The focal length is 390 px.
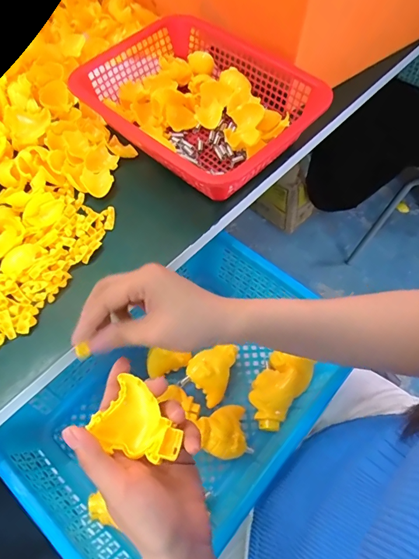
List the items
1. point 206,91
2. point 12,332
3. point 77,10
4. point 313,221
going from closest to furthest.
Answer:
point 12,332 → point 206,91 → point 77,10 → point 313,221

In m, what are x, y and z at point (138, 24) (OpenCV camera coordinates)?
(-0.120, -0.429, 0.663)

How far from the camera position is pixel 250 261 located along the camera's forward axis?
0.504 meters

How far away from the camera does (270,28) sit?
0.516 metres

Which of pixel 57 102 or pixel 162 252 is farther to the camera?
pixel 57 102

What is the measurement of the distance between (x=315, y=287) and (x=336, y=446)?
94.5 centimetres

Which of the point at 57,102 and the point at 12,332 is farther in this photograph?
the point at 57,102

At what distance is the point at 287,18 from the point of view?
1.603 ft

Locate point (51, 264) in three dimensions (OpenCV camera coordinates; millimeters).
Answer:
(-172, -17, 428)

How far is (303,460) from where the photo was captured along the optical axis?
0.401m

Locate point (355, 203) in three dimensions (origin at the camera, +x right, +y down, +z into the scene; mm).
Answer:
(430, -225, 1162)

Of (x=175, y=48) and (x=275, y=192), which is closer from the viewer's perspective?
(x=175, y=48)

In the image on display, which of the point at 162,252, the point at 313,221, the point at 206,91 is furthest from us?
the point at 313,221

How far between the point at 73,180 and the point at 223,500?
0.405 metres

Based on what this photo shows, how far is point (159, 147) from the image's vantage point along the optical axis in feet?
1.440

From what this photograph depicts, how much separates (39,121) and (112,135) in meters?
0.108

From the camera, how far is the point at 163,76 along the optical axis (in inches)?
22.20

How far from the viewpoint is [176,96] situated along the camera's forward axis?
0.524 meters

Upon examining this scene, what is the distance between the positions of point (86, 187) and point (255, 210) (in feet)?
3.279

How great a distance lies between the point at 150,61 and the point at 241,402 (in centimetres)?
49.6

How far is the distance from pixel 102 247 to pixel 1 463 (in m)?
0.239

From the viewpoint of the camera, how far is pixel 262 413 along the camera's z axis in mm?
445

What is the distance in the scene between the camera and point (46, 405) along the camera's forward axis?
46.4 centimetres
